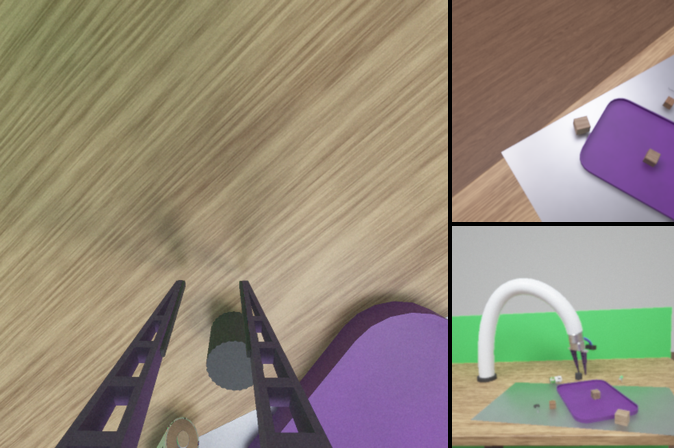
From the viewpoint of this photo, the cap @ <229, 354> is 0.100 m away.
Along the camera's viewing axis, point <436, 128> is 0.103 m out.
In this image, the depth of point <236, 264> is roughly 0.119 m.
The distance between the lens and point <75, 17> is 0.100 m.
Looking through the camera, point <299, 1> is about 0.096 m away.
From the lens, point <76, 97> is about 0.107 m away.
